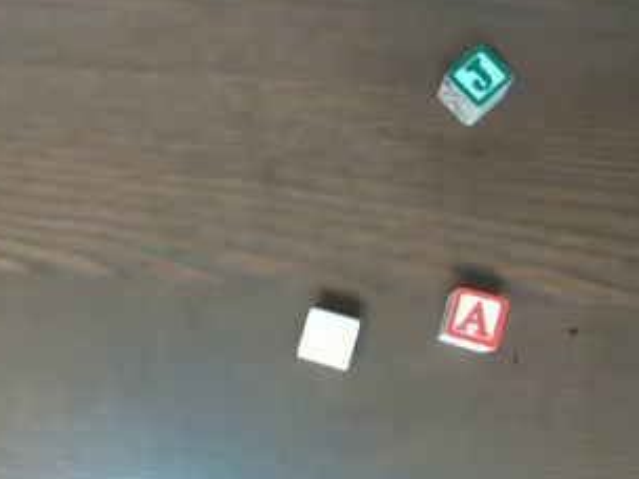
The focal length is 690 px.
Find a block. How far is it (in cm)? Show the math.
Pixel: (478, 80)
Edge pixels: (455, 65), (494, 104)
Apparent size = sqrt((494 - 455)^2 + (104 - 65)^2) = 55 px
Actual size: about 3.3 cm
Depth = focal length * actual size / apparent size = 690 * 3.3 / 55 = 41.4 cm
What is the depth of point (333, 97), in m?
0.449
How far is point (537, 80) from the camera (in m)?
0.435
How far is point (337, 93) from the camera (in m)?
0.448
